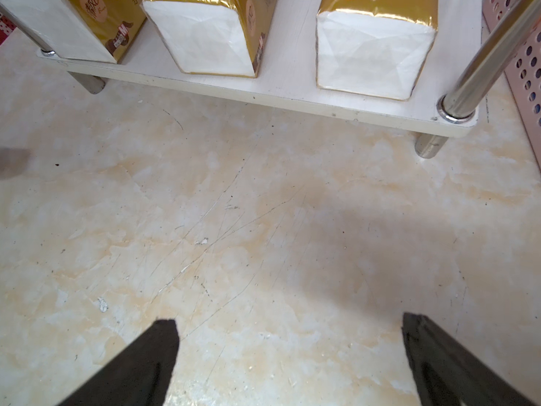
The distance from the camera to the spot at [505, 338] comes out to 20.1 cm.
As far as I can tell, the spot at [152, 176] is 31.7 cm from the camera.
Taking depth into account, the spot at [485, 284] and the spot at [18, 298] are 48.0 cm apart.
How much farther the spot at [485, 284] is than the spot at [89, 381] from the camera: 14.6 cm.
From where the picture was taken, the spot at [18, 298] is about 29.3 cm away.
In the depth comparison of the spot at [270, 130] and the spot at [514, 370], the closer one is the spot at [514, 370].
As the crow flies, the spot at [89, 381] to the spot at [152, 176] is 27.6 cm.
